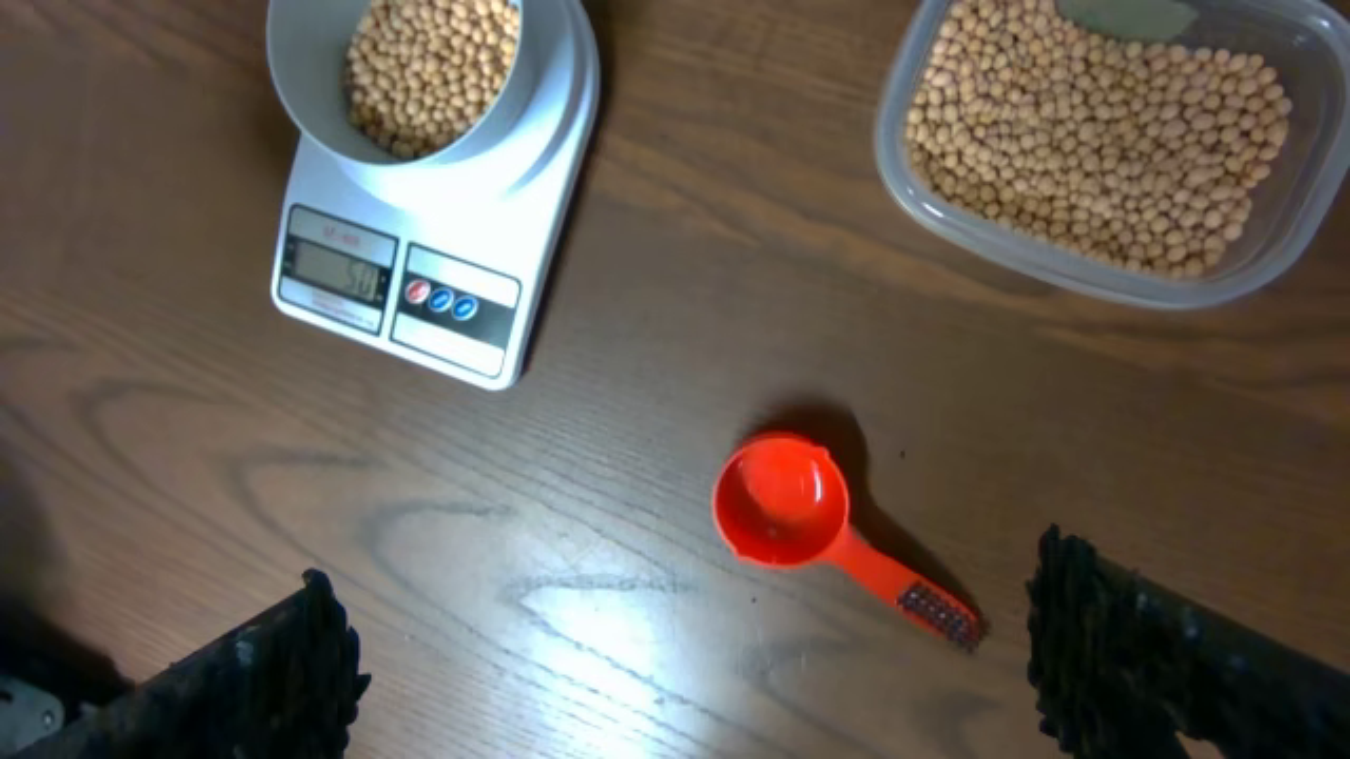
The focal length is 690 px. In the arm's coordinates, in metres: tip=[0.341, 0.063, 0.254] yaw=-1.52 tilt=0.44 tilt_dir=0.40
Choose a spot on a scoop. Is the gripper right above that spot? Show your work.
Scoop: at (781, 494)
Where the gripper would land: (751, 440)
Error right in the image ~ 0.015 m
Error up in the image ~ -0.028 m
Image right, in the arm's axes = (cos(yaw), sin(yaw)) = (cos(-1.52), sin(-1.52)) = (0.051, -0.999)
Image up, in the arm's axes = (-sin(yaw), cos(yaw)) = (0.999, 0.051)
Move = error right * image right + error up * image up = 0.015 * (0.051, -0.999) + (-0.028) * (0.999, 0.051) = (-0.027, -0.016) m
Goal = tip + move = (0.341, 0.063) + (-0.027, -0.016) = (0.314, 0.047) m
Distance to move = sqrt((-0.027)**2 + (-0.016)**2) = 0.031 m
Lined up (within 0.02 m)? 0.031 >= 0.02, so no
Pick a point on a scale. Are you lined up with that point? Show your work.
Scale: at (414, 243)
Where the gripper would land: (751, 440)
Error right in the image ~ -0.176 m
Error up in the image ~ 0.100 m
Image right, in the arm's axes = (cos(yaw), sin(yaw)) = (cos(-1.52), sin(-1.52)) = (0.051, -0.999)
Image up, in the arm's axes = (-sin(yaw), cos(yaw)) = (0.999, 0.051)
Move = error right * image right + error up * image up = -0.176 * (0.051, -0.999) + 0.100 * (0.999, 0.051) = (0.091, 0.181) m
Goal = tip + move = (0.341, 0.063) + (0.091, 0.181) = (0.432, 0.244) m
Distance to move = sqrt(0.091**2 + 0.181**2) = 0.203 m
Lined up (within 0.02 m)? 0.203 >= 0.02, so no
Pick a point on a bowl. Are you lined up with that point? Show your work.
Bowl: at (311, 81)
Where the gripper would land: (751, 440)
Error right in the image ~ -0.198 m
Error up in the image ~ 0.165 m
Image right, in the arm's axes = (cos(yaw), sin(yaw)) = (cos(-1.52), sin(-1.52)) = (0.051, -0.999)
Image up, in the arm's axes = (-sin(yaw), cos(yaw)) = (0.999, 0.051)
Move = error right * image right + error up * image up = -0.198 * (0.051, -0.999) + 0.165 * (0.999, 0.051) = (0.155, 0.206) m
Goal = tip + move = (0.341, 0.063) + (0.155, 0.206) = (0.496, 0.269) m
Distance to move = sqrt(0.155**2 + 0.206**2) = 0.258 m
Lined up (within 0.02 m)? 0.258 >= 0.02, so no
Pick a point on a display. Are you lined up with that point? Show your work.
Display: at (325, 266)
Where the gripper would land: (751, 440)
Error right in the image ~ -0.231 m
Error up in the image ~ 0.090 m
Image right, in the arm's axes = (cos(yaw), sin(yaw)) = (cos(-1.52), sin(-1.52)) = (0.051, -0.999)
Image up, in the arm's axes = (-sin(yaw), cos(yaw)) = (0.999, 0.051)
Move = error right * image right + error up * image up = -0.231 * (0.051, -0.999) + 0.090 * (0.999, 0.051) = (0.078, 0.235) m
Goal = tip + move = (0.341, 0.063) + (0.078, 0.235) = (0.419, 0.298) m
Distance to move = sqrt(0.078**2 + 0.235**2) = 0.248 m
Lined up (within 0.02 m)? 0.248 >= 0.02, so no
